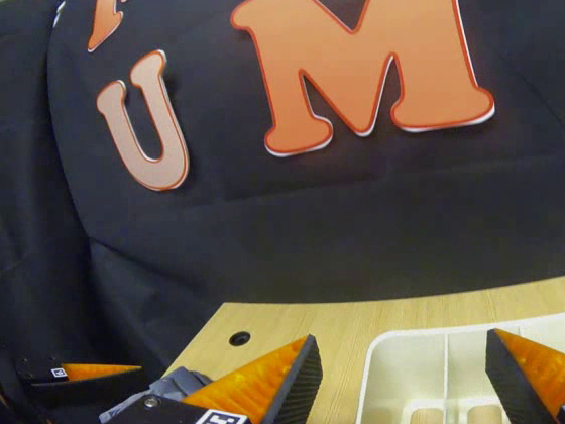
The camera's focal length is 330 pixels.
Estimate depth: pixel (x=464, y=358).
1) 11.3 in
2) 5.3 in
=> 1
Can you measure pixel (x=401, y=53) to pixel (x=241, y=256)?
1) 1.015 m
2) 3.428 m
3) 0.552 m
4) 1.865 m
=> 3
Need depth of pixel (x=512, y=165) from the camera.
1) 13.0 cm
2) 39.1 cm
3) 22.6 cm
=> 2
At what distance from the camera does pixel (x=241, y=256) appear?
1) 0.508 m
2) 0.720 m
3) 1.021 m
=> 2
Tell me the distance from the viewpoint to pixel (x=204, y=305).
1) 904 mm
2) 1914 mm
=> 1
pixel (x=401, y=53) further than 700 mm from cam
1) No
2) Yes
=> 1
